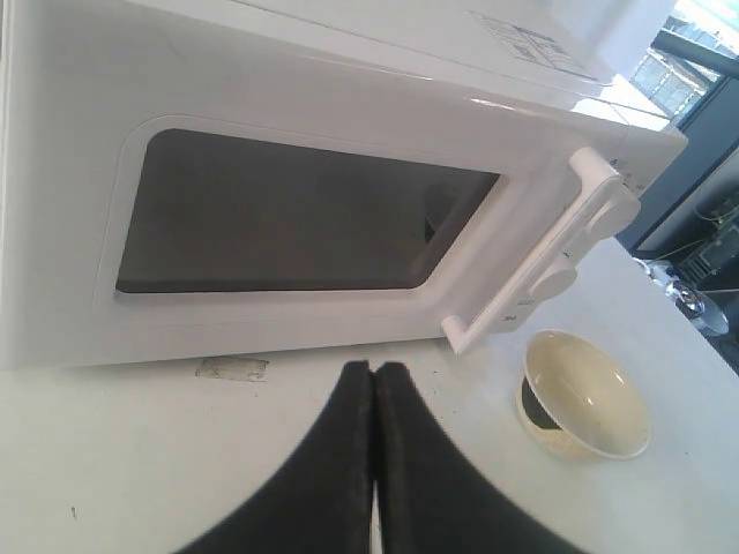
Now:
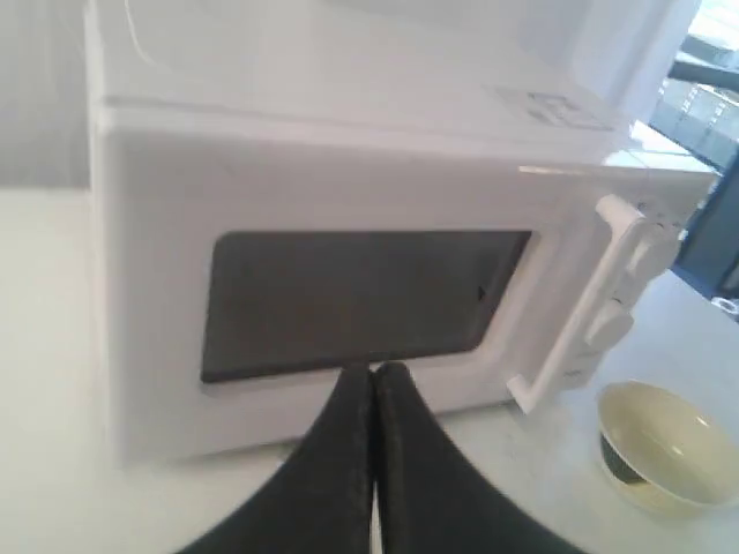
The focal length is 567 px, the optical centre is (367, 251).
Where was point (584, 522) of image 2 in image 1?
[494, 461]
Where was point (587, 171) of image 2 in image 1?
[570, 118]
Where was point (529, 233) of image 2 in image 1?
[497, 176]
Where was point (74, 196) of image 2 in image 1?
out of view
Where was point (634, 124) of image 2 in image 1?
[615, 77]
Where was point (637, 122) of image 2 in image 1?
[618, 76]
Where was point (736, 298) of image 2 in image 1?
[648, 259]
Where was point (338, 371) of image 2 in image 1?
[273, 293]
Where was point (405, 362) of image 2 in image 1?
[344, 292]
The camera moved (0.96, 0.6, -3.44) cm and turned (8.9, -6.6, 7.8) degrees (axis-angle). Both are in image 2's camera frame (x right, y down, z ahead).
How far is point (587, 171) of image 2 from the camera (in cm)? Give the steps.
In image 1: (570, 118)
Lens distortion: small
With the camera's turn undone = (570, 118) rotated by (-8.9, 6.6, -7.8) degrees = (625, 173)
Parallax in x = 625 - 587 = 38 px
Pixels from centre = 625 - 367 = 258 px
Depth = (focal length × move right - pixels from centre × move ahead) / parallax = (567 × 0.96 - 258 × (-3.44)) / 38 = (544.32 - (-887.52)) / 38 = 1431.84 / 38 = 37.7 cm
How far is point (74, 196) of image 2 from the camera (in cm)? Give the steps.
In image 1: out of view, so can't triangulate
Depth by eye ≈ 67.4 cm
